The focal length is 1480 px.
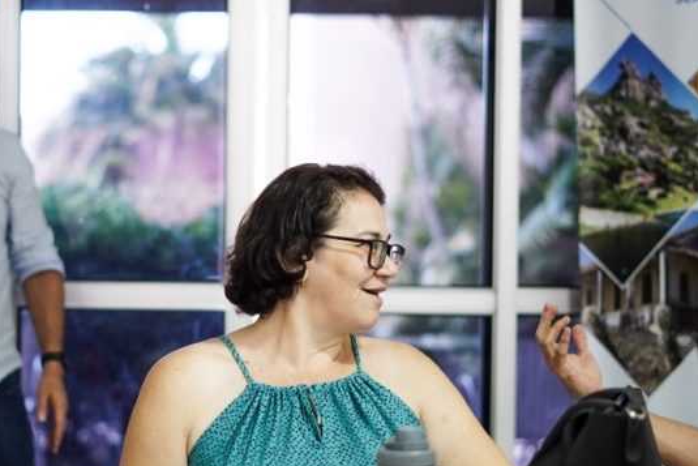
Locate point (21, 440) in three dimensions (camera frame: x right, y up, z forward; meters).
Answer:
(-0.87, -0.55, 3.86)

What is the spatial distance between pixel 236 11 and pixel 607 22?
1034 mm

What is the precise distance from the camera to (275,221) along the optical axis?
2557 mm

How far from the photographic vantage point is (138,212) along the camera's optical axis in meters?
4.26

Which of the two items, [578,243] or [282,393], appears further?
[578,243]

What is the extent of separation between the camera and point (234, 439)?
7.62ft

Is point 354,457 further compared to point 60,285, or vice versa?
point 60,285

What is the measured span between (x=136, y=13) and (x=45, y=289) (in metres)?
0.87

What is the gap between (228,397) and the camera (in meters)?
2.36

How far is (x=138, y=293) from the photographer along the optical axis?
13.9 feet

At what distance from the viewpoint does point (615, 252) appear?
409cm

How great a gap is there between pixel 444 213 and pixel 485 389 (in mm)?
530

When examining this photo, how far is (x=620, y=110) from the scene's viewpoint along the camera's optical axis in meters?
4.08

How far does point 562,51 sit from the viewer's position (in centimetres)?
431

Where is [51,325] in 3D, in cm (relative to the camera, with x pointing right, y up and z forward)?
(-80, -25, 395)

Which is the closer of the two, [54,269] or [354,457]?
[354,457]

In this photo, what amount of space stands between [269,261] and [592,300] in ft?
5.76

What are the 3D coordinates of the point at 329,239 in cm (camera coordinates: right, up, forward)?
(-3, -1, 255)

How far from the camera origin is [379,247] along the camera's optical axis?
256 centimetres

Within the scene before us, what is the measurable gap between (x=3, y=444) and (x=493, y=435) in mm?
1389

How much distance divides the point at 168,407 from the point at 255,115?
2019 millimetres
